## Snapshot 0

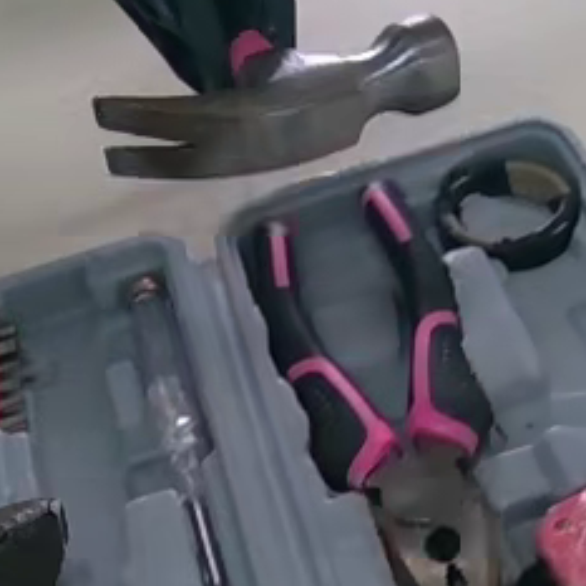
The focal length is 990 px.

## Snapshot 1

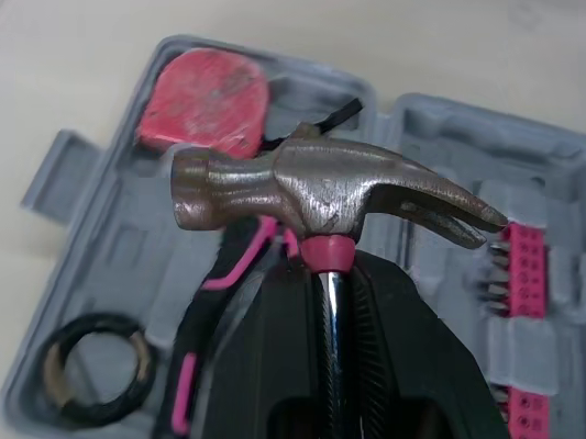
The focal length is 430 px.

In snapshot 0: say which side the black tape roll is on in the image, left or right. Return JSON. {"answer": "right"}
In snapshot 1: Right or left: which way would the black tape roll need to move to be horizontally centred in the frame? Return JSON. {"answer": "right"}
